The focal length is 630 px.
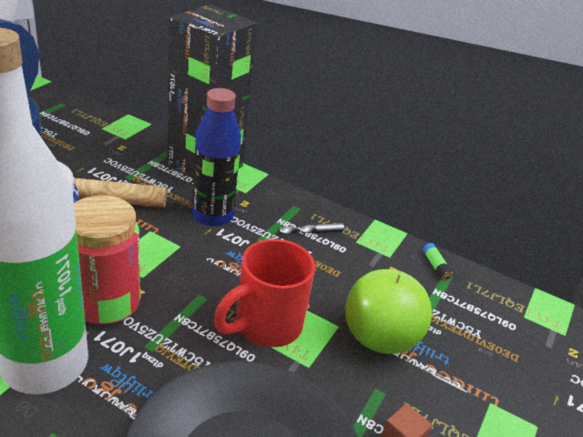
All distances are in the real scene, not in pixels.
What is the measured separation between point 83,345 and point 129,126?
43.6 centimetres

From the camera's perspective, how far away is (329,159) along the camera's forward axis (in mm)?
2272

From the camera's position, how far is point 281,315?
58.3 centimetres

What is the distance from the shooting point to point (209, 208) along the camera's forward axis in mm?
728

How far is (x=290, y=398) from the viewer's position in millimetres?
549

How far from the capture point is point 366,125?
2517mm

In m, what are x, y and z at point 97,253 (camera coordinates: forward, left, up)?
(0.544, 0.168, -0.030)

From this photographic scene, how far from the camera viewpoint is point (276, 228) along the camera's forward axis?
2.485 feet

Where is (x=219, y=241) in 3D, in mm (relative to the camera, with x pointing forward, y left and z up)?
(723, 83, -27)

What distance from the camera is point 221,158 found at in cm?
68.9

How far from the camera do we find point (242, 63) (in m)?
0.747

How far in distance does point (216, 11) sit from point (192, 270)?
1.017 ft

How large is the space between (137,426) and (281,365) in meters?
0.150

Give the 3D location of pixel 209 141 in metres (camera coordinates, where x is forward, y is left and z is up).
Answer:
(0.677, 0.088, 0.083)

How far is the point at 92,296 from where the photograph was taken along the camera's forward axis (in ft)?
1.878

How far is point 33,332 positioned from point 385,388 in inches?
12.33
